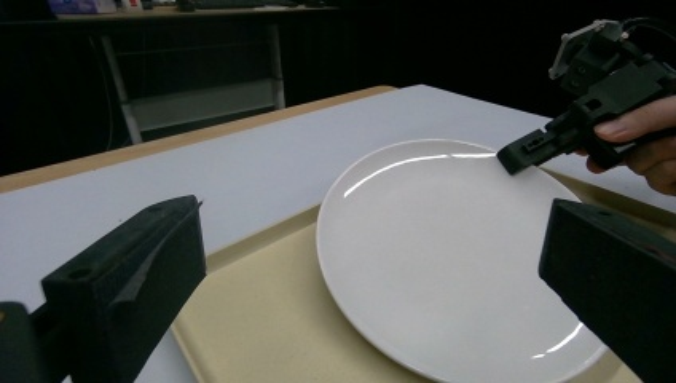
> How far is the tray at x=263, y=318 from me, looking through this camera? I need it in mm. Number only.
227
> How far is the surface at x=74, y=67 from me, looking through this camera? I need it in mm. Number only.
1384
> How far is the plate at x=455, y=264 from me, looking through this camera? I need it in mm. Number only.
259
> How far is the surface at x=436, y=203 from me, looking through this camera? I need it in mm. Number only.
293
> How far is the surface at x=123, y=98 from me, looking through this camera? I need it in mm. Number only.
1520
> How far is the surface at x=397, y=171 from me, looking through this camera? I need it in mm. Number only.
307
